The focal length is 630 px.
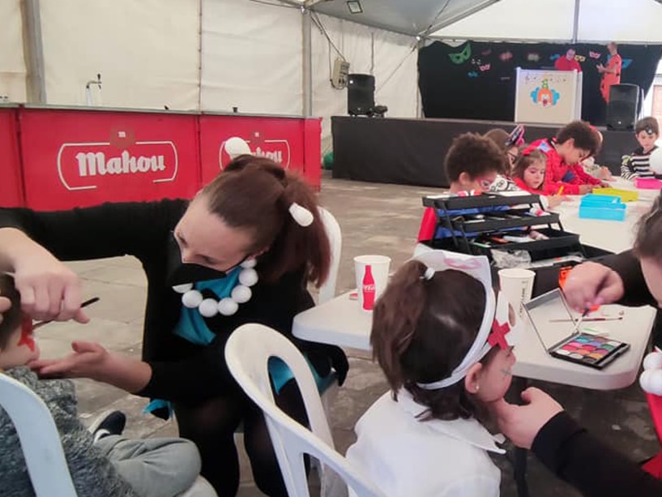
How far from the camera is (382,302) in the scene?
1.10m

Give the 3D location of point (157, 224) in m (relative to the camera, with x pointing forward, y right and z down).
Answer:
(1.71, -0.45, -0.06)

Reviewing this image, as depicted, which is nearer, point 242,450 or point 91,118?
point 242,450

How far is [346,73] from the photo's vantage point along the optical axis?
1221 cm

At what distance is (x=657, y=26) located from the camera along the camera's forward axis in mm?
11867

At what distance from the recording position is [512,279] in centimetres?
146

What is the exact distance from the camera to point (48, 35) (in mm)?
6967

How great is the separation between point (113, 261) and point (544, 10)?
431 inches

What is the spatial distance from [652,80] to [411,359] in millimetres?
13679

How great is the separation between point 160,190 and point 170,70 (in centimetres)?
284

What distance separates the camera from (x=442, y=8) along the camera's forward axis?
43.0ft

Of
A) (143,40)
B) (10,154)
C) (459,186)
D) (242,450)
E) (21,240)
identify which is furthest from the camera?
(143,40)

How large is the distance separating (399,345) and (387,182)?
9.40 metres

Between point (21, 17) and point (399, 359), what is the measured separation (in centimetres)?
700

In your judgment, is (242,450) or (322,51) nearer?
(242,450)

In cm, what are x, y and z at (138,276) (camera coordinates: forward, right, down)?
(451, -132, 20)

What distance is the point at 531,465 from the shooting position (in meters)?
2.21

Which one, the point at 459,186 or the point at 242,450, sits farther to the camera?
the point at 459,186

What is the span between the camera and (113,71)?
7.78 metres

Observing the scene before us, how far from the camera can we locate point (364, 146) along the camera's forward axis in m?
10.4

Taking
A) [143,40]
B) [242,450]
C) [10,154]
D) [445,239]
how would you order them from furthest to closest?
1. [143,40]
2. [10,154]
3. [242,450]
4. [445,239]

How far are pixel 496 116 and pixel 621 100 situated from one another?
530 cm

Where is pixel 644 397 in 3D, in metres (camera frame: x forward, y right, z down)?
(2.68, 1.39, 0.66)
